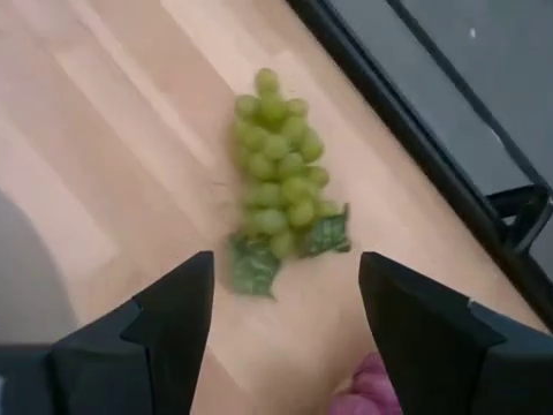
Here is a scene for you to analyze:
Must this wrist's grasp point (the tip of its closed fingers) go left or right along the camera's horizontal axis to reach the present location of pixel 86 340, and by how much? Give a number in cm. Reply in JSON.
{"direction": "left", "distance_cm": 3.3}

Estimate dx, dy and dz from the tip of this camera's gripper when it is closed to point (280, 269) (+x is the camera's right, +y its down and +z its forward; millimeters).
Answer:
(-1, 27, 169)

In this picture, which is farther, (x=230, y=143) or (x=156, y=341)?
(x=230, y=143)

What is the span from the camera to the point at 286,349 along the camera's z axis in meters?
0.271

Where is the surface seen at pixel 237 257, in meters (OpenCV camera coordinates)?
(-0.028, 0.036, 0.268)

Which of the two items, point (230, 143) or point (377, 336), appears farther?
point (230, 143)

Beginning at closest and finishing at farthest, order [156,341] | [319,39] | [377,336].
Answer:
[156,341] → [377,336] → [319,39]

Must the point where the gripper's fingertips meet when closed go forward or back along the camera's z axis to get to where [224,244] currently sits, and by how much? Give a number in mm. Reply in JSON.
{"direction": "forward", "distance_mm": 159}

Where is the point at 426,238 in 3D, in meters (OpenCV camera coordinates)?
(0.134, 0.027, 0.343)

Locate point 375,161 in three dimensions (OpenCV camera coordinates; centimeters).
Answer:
(8.6, -4.0, 33.7)

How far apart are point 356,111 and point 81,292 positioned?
0.867 ft

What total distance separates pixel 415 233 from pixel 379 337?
263 millimetres

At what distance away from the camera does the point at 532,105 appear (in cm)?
174.9

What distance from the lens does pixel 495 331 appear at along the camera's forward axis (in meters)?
0.066

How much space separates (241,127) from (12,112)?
150 mm

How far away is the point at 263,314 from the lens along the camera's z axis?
0.885ft

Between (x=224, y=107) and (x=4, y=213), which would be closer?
(x=4, y=213)

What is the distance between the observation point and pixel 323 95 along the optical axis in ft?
1.078

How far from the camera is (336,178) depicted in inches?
12.52

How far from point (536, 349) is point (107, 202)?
0.239 metres

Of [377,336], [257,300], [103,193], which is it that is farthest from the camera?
[257,300]

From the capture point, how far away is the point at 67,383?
0.038 meters

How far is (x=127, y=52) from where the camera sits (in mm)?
267

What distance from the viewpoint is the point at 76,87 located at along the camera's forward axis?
24.9 cm

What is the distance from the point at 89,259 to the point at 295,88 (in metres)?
0.210

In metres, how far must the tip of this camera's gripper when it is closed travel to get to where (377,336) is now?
0.030

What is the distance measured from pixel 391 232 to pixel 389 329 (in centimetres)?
25.1
